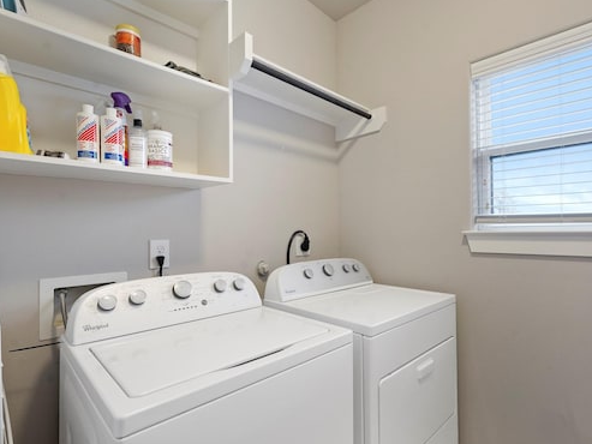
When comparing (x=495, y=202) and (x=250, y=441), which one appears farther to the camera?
(x=495, y=202)

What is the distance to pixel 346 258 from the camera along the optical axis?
198 cm

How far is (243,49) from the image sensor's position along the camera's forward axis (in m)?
1.31

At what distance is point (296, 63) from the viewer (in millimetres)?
2006

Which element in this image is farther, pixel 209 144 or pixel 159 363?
pixel 209 144

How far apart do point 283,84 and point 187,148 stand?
0.58 m

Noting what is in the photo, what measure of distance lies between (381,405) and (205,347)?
63 centimetres

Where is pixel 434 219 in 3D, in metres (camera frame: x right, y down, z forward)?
(0.74, -0.01, 1.70)

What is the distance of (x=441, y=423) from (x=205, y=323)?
3.67 feet

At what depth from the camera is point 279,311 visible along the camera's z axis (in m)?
1.33

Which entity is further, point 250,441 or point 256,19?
point 256,19

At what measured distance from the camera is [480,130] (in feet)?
5.16

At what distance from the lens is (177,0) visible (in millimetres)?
1372

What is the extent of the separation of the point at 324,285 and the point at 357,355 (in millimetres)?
597

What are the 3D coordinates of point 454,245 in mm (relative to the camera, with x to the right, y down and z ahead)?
(807, 120, 1612)

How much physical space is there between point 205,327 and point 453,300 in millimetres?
1112

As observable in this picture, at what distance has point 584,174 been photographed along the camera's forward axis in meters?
1.27

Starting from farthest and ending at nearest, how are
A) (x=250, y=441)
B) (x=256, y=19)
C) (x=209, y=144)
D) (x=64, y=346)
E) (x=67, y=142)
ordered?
(x=256, y=19) > (x=209, y=144) > (x=67, y=142) > (x=64, y=346) > (x=250, y=441)

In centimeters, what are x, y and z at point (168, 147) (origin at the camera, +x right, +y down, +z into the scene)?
(-45, -27, 124)

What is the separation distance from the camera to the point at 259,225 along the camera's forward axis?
1788mm

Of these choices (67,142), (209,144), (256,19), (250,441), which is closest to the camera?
(250,441)

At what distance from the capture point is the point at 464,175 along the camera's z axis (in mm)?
1583

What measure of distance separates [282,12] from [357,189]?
1.10 metres
